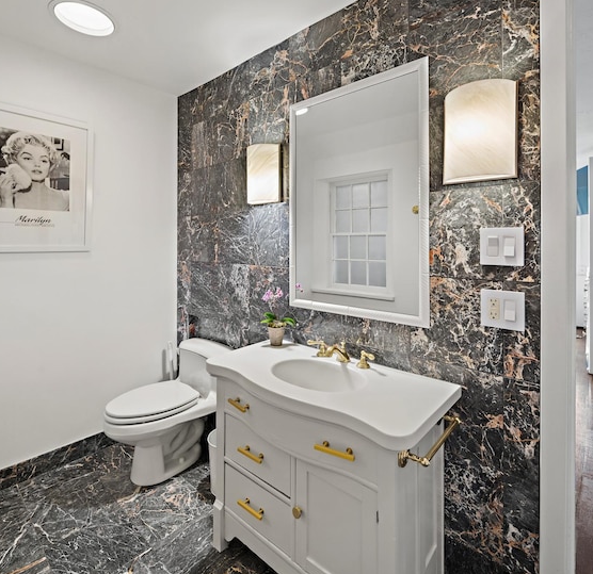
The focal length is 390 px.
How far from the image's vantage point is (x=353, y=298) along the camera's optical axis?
70.0 inches

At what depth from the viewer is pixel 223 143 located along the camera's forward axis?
245 centimetres

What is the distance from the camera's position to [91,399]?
7.97 ft

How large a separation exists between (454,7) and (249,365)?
1.57 m

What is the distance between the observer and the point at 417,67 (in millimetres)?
1533

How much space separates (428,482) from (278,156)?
1637 mm

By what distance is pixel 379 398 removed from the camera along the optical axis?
131 cm

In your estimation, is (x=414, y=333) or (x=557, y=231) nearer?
(x=557, y=231)

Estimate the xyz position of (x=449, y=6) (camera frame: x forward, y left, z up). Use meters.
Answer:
(1.46, -0.56, 1.03)

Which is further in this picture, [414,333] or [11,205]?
[11,205]

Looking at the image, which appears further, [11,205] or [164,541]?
[11,205]

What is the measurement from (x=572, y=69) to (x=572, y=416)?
43.8 inches

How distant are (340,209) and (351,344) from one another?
63 cm

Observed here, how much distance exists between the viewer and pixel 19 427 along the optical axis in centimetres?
215

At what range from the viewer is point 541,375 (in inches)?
49.8

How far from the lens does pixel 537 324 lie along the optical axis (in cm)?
128

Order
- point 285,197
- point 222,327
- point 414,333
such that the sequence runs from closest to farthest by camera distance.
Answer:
point 414,333 → point 285,197 → point 222,327

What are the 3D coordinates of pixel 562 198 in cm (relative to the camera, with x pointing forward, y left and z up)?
(122, -82, 27)

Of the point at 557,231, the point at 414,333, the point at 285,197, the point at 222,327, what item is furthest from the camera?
the point at 222,327

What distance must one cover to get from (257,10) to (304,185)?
813 mm

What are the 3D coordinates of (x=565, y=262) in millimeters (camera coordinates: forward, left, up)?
(1225, -842, 76)

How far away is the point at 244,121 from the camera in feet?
7.52

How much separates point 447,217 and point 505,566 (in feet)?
4.09
